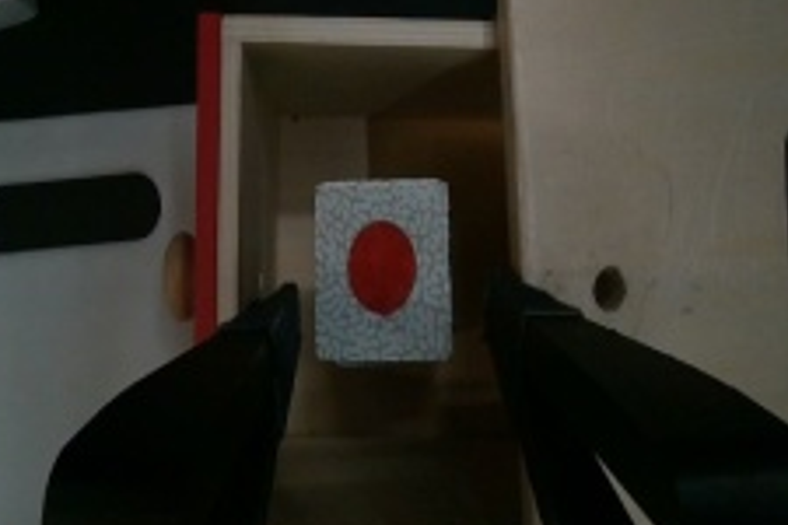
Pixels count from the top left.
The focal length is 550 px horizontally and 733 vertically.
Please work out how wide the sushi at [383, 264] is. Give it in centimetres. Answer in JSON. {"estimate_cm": 4}
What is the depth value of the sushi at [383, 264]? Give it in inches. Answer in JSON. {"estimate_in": 6}
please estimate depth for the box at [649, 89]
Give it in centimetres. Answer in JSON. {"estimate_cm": 15}
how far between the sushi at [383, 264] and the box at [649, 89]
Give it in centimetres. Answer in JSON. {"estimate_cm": 8}
